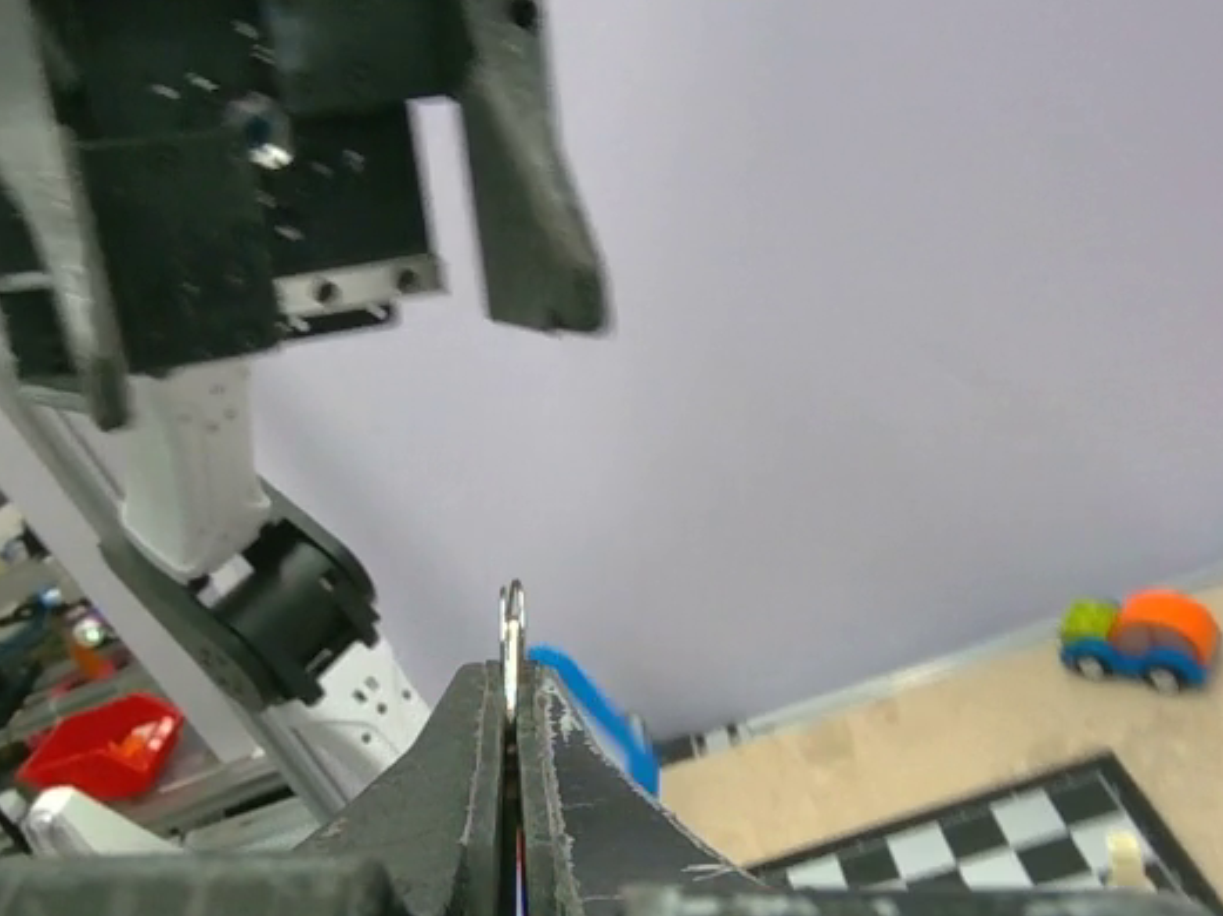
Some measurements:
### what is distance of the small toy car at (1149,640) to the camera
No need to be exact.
~71 centimetres

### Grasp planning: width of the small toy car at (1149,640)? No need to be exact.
~6 centimetres

